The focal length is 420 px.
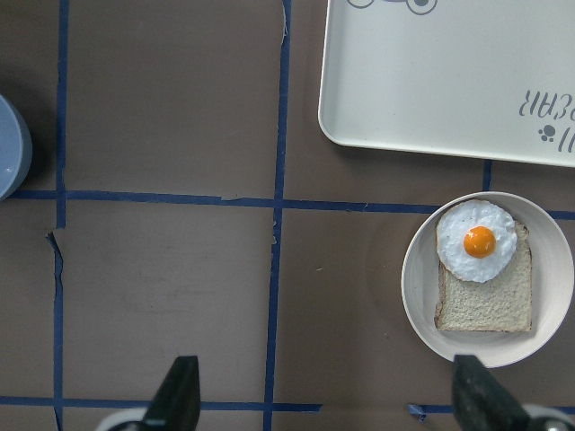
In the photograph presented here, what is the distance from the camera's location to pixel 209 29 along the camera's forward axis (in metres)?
0.456

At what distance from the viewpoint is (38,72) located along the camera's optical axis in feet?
1.478

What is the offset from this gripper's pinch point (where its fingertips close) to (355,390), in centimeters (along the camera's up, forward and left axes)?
(-14.6, 32.9, -6.4)

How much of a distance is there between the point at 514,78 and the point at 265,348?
0.421 metres

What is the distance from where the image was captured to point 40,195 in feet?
1.504

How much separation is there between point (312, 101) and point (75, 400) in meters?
0.433

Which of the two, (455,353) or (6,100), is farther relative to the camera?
(455,353)

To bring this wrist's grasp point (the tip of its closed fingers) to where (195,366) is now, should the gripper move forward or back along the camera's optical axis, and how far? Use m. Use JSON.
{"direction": "back", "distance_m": 0.019}

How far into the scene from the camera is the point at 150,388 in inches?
18.79

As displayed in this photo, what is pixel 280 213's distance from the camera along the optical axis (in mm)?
472

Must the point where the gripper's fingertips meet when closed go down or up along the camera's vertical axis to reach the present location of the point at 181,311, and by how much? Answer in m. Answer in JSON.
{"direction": "down", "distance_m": 0.049}

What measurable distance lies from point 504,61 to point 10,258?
598mm

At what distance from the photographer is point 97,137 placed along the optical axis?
0.458 m

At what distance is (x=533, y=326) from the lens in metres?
0.479

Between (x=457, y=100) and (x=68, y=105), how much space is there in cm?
43.2

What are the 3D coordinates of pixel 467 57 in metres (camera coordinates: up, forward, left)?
(0.181, 0.471, -0.201)

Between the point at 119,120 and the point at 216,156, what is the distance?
11.2 cm

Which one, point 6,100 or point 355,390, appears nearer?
point 6,100

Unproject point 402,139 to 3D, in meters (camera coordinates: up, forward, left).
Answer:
(0.088, 0.472, -0.127)

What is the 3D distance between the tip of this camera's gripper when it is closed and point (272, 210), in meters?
0.320

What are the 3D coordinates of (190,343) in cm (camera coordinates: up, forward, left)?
(-14.4, 47.6, 11.4)

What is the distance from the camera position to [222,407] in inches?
19.00

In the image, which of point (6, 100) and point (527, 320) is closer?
point (6, 100)

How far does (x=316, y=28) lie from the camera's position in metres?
0.462

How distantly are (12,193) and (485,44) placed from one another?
1.817 feet
